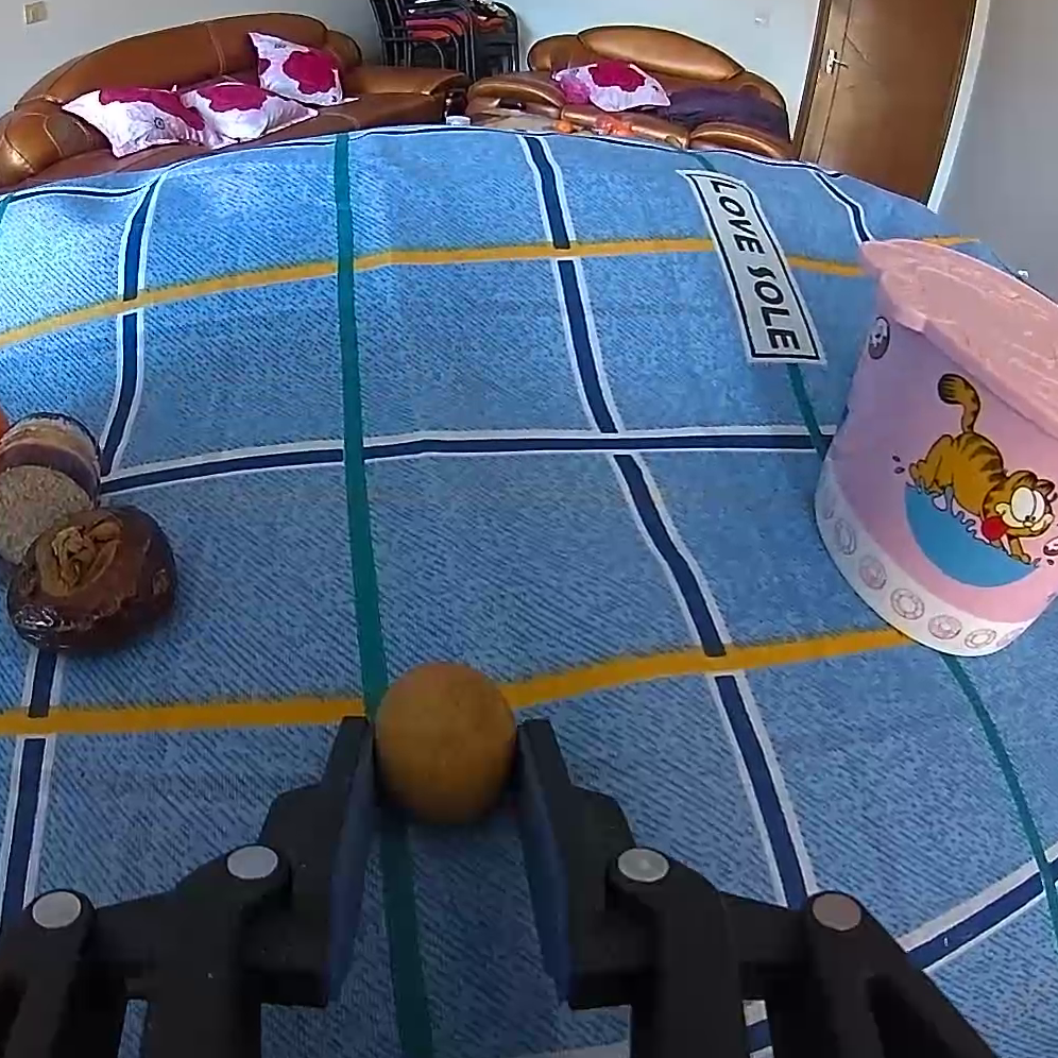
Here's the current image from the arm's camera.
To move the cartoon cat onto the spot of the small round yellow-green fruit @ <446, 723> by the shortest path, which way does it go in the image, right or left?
left

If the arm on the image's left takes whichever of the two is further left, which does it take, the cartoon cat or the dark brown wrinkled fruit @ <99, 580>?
the dark brown wrinkled fruit

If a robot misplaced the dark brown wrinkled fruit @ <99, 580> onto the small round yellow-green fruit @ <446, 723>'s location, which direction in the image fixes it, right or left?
left

